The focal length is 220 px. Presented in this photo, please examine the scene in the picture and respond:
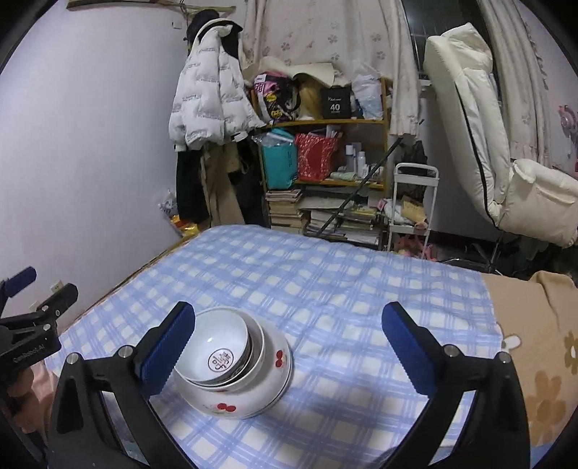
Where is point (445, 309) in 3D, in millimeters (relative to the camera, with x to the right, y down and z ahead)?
(298, 133, 331)

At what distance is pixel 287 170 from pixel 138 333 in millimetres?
1005

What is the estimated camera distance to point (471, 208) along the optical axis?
1.036 meters

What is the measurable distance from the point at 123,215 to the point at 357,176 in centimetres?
134.1

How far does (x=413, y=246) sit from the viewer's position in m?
1.122

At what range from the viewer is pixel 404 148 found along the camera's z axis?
0.785 metres

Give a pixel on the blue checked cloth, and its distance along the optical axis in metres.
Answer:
[343,289], 0.432 metres

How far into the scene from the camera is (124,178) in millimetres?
1000

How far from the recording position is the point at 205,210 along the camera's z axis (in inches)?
49.32

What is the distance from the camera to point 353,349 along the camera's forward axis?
31.4 cm

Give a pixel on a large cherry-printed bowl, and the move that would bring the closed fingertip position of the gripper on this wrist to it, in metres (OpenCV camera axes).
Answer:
(253, 393), offset (-0.051, 0.181, 0.128)

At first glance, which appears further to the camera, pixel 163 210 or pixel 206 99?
pixel 163 210

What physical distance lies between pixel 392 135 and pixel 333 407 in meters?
0.964

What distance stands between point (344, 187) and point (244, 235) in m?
0.672

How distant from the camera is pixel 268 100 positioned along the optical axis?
98.0 cm

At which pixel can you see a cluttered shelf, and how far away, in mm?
(325, 180), 1120 mm

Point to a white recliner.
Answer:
(487, 144)

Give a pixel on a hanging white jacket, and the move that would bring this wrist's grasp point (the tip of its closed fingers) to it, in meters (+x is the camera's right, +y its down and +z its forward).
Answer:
(210, 105), offset (-0.357, -0.646, 0.702)

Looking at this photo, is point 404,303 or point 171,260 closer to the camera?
point 404,303

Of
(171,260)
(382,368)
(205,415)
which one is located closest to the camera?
(205,415)

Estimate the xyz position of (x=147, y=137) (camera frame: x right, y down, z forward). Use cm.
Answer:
(-86.4, -62.3, 105.6)

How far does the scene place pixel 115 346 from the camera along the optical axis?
0.311 meters

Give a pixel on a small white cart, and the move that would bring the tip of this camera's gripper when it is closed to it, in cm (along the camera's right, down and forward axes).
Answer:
(412, 202), offset (57.2, -20.8, 78.0)
